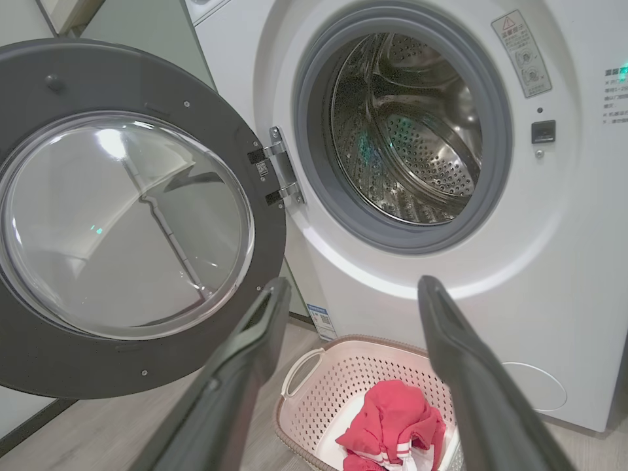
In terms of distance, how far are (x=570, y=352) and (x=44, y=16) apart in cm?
142.1

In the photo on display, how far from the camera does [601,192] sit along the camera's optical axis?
29.4cm

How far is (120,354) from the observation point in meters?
0.46

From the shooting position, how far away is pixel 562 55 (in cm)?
28.0

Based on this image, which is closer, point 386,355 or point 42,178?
point 42,178

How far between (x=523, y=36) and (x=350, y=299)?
514 millimetres

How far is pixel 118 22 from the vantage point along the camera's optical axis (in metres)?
0.75

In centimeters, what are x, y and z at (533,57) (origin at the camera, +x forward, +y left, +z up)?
(30.3, -21.7, 17.8)

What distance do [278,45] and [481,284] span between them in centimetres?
46.7

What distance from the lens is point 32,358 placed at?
0.41 metres

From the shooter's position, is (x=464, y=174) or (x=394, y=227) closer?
(x=394, y=227)

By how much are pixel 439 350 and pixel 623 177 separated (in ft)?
1.13

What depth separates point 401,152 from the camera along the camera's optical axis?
69.2cm

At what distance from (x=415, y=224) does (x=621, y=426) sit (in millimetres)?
489

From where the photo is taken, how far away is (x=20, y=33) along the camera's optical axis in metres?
0.91

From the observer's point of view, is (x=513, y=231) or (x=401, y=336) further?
(x=401, y=336)

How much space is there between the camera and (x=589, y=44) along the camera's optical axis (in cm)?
25.6

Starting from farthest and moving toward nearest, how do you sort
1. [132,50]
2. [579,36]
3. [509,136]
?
[132,50], [509,136], [579,36]

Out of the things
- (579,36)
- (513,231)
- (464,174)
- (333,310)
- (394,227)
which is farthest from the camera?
(333,310)

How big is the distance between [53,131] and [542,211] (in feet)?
1.92

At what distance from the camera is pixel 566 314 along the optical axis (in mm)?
373

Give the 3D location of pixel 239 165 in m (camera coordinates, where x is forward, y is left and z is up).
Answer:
(0.552, 0.119, 0.112)

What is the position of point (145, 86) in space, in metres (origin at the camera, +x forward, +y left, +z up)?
(0.459, 0.219, 0.195)
